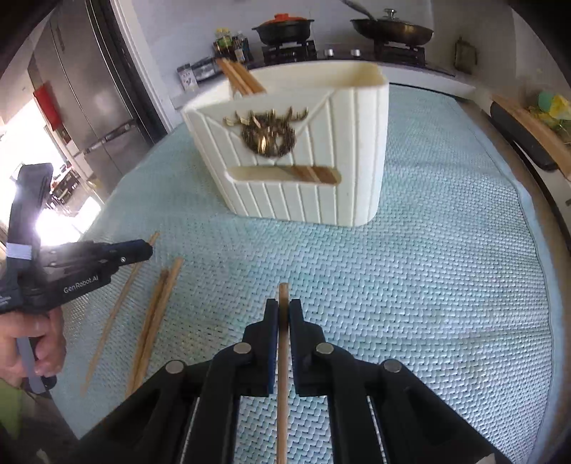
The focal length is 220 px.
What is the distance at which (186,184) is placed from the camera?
0.30 m

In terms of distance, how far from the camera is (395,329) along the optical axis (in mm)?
135

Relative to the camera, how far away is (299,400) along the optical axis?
122 millimetres

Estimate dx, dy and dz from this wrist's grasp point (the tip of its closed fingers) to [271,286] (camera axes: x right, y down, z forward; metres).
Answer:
(-0.009, -0.005, 0.047)

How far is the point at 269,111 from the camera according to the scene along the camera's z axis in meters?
0.11

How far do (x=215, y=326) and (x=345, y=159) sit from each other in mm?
157

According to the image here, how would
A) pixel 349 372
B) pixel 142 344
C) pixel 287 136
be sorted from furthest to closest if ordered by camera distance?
pixel 142 344 > pixel 287 136 > pixel 349 372

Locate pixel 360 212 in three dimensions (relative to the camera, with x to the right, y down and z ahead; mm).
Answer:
(64, -28, 171)

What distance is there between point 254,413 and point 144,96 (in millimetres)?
938

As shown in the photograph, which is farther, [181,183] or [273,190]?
[181,183]

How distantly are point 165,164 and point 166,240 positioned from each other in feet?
0.71

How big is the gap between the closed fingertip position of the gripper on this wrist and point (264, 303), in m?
0.04

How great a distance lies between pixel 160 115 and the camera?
625 mm

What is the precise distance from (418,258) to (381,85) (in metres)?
0.14

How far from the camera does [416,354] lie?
12.0 centimetres

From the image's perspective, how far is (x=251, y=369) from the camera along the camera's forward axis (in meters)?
0.07

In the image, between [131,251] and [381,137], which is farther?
[131,251]

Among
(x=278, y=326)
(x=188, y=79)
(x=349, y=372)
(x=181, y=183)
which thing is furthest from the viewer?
(x=188, y=79)

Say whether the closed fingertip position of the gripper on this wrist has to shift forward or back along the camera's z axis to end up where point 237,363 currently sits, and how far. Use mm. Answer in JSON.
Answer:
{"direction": "back", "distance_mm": 60}

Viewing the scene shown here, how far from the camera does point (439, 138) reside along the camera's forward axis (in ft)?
0.84

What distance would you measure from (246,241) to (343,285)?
0.10 meters

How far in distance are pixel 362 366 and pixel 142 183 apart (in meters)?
0.44

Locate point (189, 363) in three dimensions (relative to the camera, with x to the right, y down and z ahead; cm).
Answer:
(-7.5, 9.4, 14.8)

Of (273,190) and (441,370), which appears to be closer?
(441,370)

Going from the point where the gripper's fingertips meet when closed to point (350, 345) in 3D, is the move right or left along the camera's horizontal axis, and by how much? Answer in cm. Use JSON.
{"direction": "right", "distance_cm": 4.7}

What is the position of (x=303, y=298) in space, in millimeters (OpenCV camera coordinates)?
(17, 39, 165)

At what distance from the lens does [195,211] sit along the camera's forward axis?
0.25m
